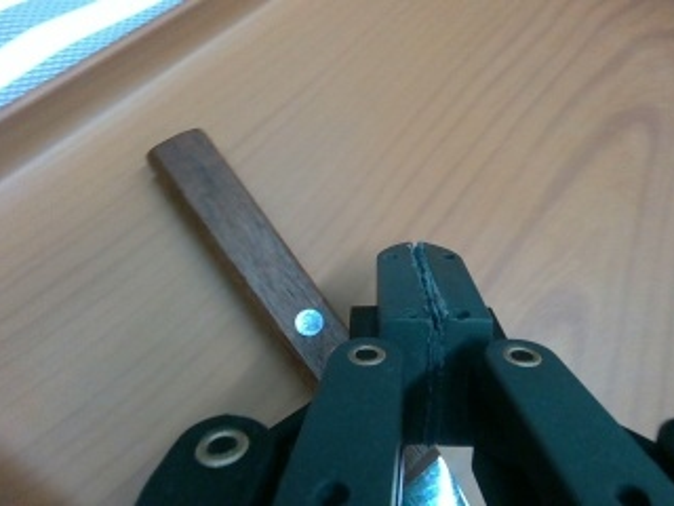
which farther point column 554, row 186 or point column 127, row 422: point column 554, row 186
range point column 97, row 87 to point column 605, row 157: 16.2 cm
point column 605, row 157 rearward offset from point column 97, row 87: 2.5 cm
